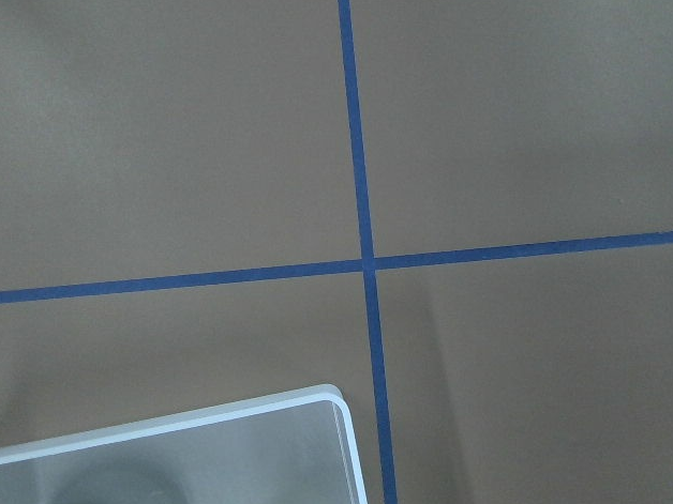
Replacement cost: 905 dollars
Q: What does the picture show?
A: A plain grey-brown surface crossed by two blue lines, with part of a pale, rounded-corner container at the lower left.
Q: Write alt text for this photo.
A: Crossing blue lines on a dull surface beside the corner of a pale container.
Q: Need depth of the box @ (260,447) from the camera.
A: roughly 15.3 inches
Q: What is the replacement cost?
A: 905 dollars
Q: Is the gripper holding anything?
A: No gripper or held object is visible.
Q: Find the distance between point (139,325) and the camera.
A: roughly 15.9 inches
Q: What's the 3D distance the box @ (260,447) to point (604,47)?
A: roughly 17.0 inches
